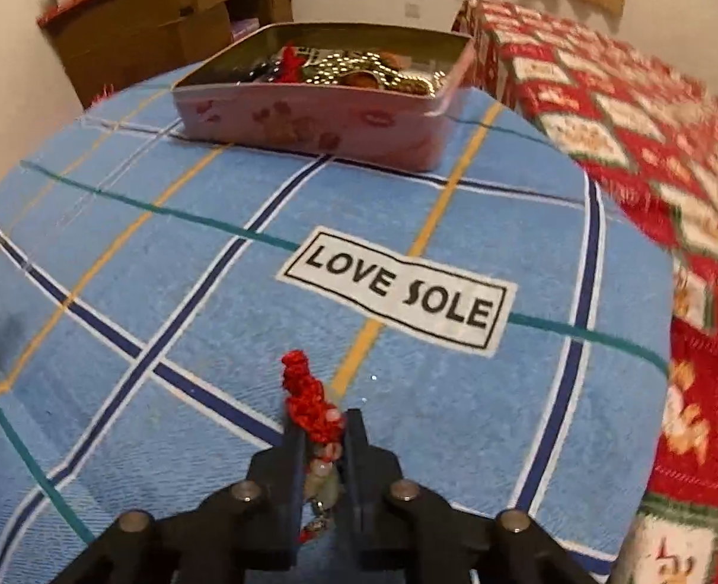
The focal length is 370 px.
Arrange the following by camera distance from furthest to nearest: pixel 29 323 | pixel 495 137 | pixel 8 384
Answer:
pixel 495 137 > pixel 29 323 > pixel 8 384

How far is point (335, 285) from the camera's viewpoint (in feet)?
0.512

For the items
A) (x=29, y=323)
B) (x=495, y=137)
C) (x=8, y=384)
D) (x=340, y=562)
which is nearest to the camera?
(x=340, y=562)

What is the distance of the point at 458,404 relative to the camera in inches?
4.70

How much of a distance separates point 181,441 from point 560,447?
5.40 inches

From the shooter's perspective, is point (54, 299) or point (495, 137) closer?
point (54, 299)

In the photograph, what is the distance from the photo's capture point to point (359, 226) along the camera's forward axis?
17.7 centimetres

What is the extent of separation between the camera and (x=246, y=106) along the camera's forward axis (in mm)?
207

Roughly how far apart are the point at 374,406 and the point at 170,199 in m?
0.178

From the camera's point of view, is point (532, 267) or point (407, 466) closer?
point (407, 466)

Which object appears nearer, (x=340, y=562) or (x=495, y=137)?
(x=340, y=562)

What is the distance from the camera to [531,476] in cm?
9.8

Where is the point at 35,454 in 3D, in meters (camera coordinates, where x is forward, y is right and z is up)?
(0.103, -0.147, -0.071)

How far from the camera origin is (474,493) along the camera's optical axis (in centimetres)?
9.8

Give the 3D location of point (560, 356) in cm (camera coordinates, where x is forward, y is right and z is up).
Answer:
(12.1, 7.7, -2.2)

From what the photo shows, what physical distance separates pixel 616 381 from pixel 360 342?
4.08 inches

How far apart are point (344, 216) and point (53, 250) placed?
0.201 m

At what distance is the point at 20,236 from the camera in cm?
19.7

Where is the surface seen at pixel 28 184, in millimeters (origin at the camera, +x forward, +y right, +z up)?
(238, -321, 121)

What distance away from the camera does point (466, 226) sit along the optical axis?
0.169 metres

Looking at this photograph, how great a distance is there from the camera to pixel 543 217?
0.532 feet

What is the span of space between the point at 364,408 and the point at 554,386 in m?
0.070

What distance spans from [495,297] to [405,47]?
0.835 feet
